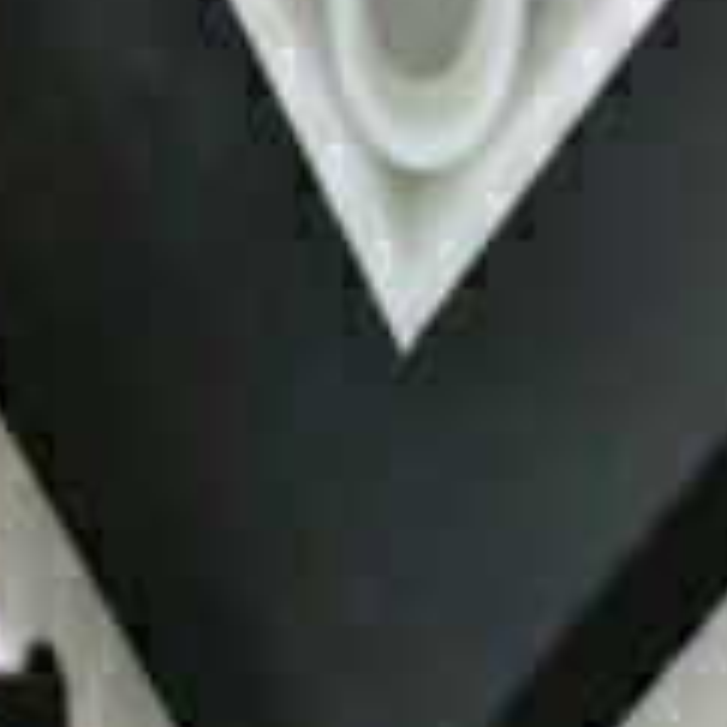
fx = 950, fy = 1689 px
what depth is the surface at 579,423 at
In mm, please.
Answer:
Approx. 201 millimetres.
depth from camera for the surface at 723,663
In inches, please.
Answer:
Approx. 7.9 inches.
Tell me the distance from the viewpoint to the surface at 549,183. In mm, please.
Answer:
Approx. 190 millimetres.
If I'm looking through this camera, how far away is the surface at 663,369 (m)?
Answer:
Approx. 0.199 metres.
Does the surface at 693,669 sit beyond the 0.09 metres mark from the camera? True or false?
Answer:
True.
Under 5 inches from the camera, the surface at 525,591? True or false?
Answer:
False.
